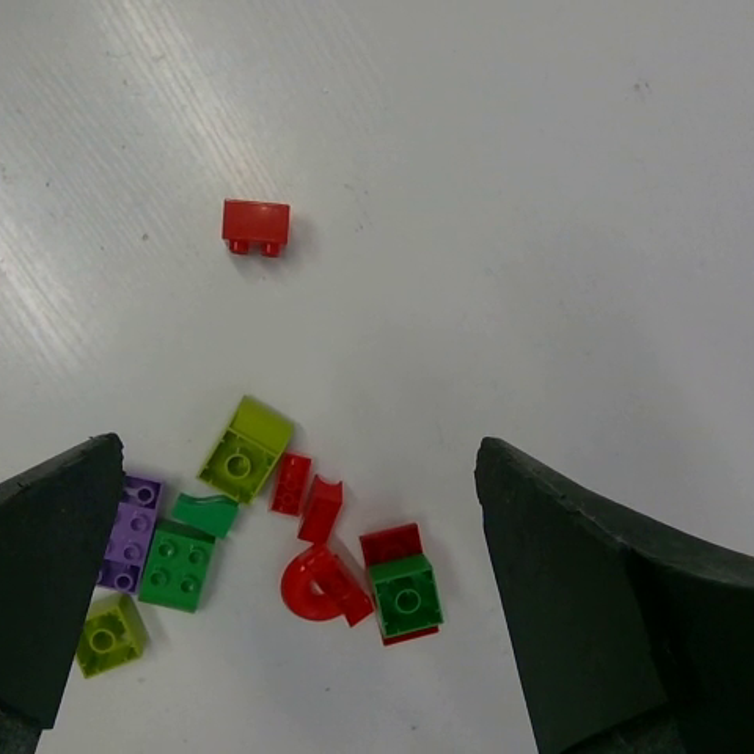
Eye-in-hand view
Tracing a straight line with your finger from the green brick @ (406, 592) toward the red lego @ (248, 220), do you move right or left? left
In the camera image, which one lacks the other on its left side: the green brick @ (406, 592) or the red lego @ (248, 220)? the red lego
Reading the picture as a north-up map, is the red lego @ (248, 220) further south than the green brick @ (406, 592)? no
